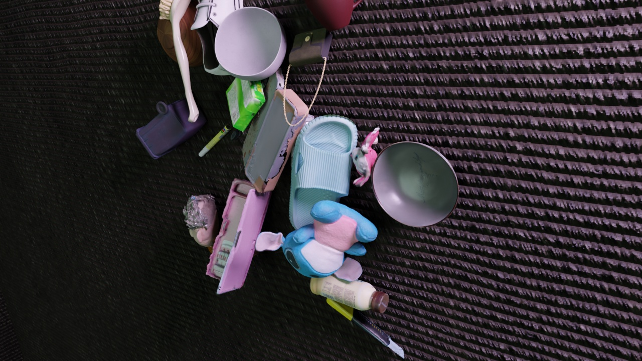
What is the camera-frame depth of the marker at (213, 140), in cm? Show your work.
Edges: (229, 125), (199, 156)
Real size across the view ≈ 10.1 cm
Apparent size = √((229 - 199)² + (156 - 125)²) = 43 px
Focal length ≈ 460 px
Distance = focal length × real size / apparent size = 460 × 10.1 / 43 = 108.0 cm
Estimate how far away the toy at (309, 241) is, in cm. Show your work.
Edges: (262, 232), (357, 279)
Real size across the view ≈ 20.0 cm
Apparent size = √((357 - 262)² + (279 - 232)²) = 106 px
Distance = focal length × real size / apparent size = 460 × 20.0 / 106 = 86.8 cm
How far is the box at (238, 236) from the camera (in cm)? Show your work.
Edges: (251, 183), (218, 294)
Real size across the view ≈ 24.5 cm
Apparent size = √((251 - 218)² + (294 - 183)²) = 116 px
Distance = focal length × real size / apparent size = 460 × 24.5 / 116 = 97.2 cm
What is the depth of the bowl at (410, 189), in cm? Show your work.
Edges: (372, 184), (458, 184)
Real size across the view ≈ 14.4 cm
Apparent size = 458 - 372 = 86 px
Distance = focal length × real size / apparent size = 460 × 14.4 / 86 = 77.0 cm
